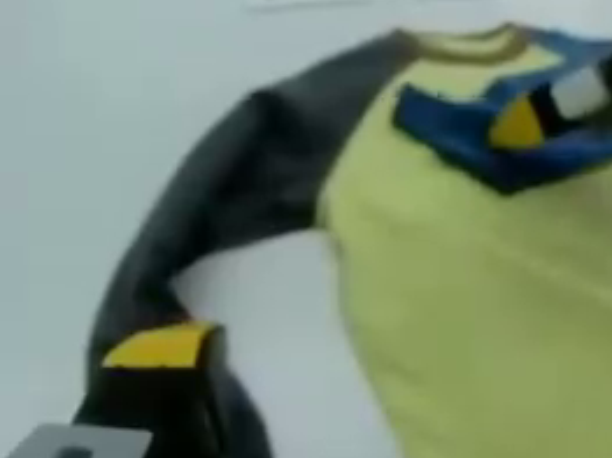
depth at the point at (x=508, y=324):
22.8 centimeters
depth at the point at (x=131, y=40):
43.2 centimeters
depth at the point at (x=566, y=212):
26.9 centimeters
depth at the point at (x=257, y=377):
22.8 centimeters
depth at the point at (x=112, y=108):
36.5 centimeters
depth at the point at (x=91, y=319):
25.0 centimeters
